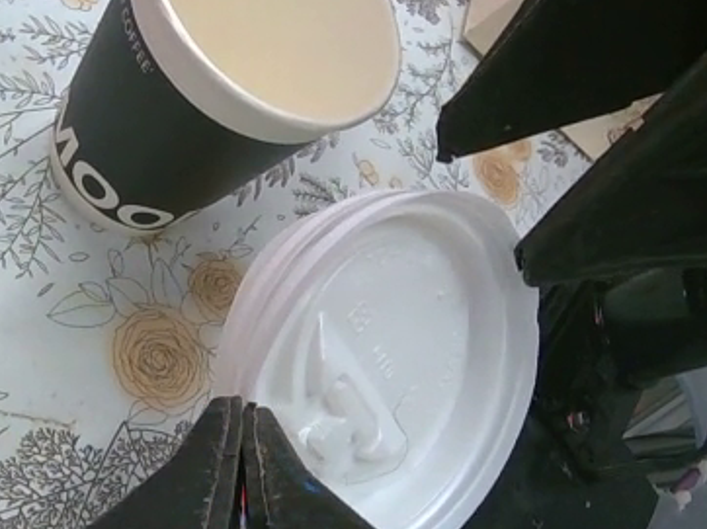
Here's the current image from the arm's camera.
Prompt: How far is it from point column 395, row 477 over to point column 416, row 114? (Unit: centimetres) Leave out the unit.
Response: 29.0

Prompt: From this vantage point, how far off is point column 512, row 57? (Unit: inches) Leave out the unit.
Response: 8.9

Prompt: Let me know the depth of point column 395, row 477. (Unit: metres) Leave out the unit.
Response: 0.183

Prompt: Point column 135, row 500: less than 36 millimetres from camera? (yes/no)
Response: no

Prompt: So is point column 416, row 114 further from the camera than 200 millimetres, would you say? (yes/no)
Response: yes

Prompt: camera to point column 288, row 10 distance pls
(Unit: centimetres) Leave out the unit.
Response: 24.1

